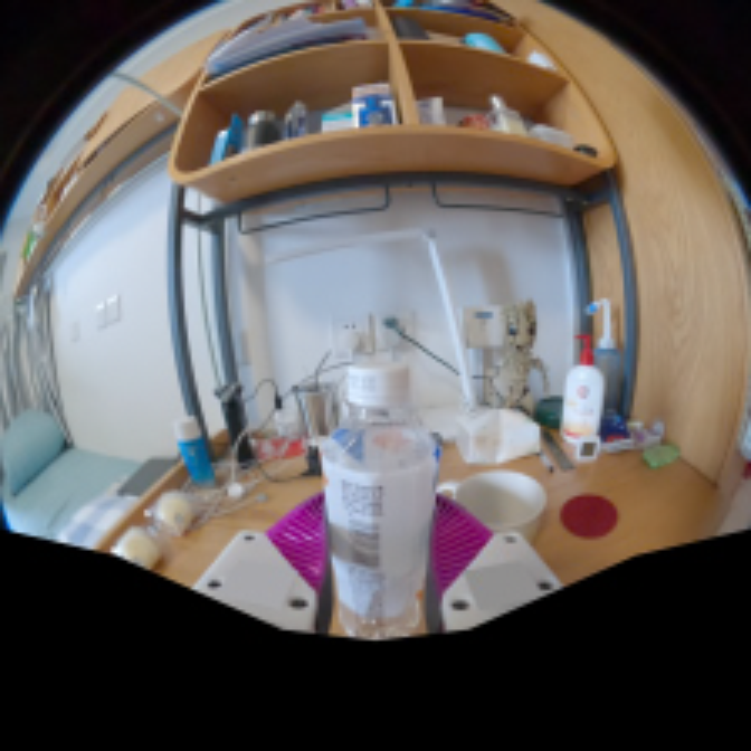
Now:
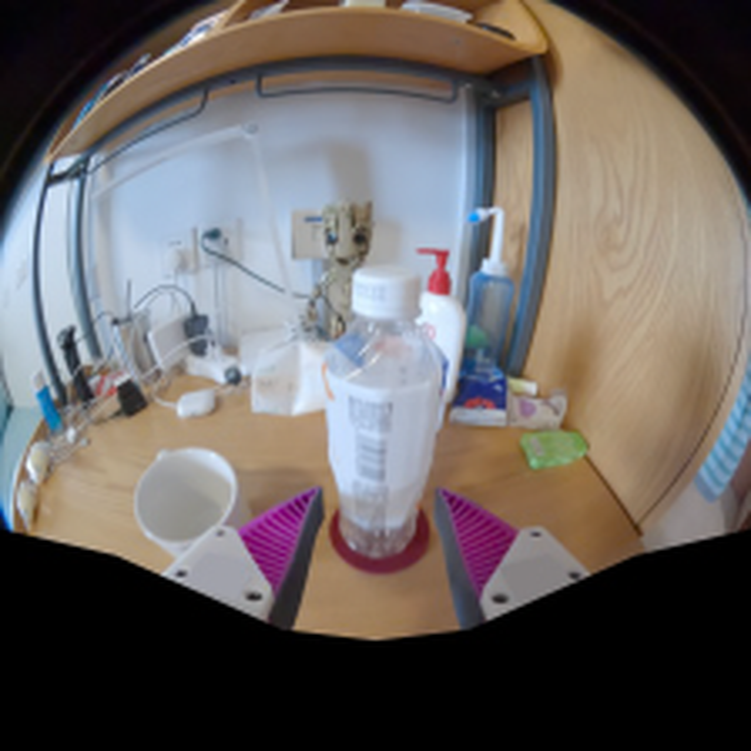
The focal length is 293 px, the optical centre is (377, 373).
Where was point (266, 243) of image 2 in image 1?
[436, 333]
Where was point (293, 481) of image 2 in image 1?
hidden
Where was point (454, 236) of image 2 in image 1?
[568, 320]
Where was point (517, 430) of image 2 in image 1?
[639, 449]
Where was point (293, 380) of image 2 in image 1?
[498, 436]
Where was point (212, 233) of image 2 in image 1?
[390, 320]
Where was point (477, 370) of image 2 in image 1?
[606, 418]
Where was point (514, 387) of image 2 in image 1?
[629, 426]
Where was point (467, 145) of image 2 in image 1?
[567, 245]
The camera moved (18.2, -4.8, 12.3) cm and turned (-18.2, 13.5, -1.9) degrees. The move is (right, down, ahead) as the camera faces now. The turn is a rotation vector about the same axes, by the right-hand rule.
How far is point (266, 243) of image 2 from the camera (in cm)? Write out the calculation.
Same point in image 1: (436, 333)
Lens distortion: too large to triangulate
Depth ≈ 44.1 cm
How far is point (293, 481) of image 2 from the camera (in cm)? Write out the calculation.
Same point in image 1: hidden, so can't triangulate
Depth ≈ 26.7 cm
